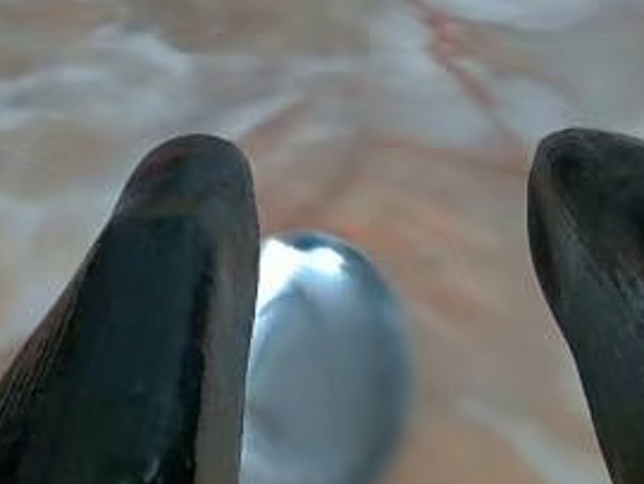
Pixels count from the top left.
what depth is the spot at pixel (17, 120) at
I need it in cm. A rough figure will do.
I'd say 26 cm.
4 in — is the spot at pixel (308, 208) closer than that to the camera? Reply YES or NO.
NO
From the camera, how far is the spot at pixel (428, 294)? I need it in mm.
The depth is 202 mm.
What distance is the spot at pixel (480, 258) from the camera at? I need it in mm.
Maybe 209 mm.
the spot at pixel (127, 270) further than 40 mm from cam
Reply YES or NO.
YES
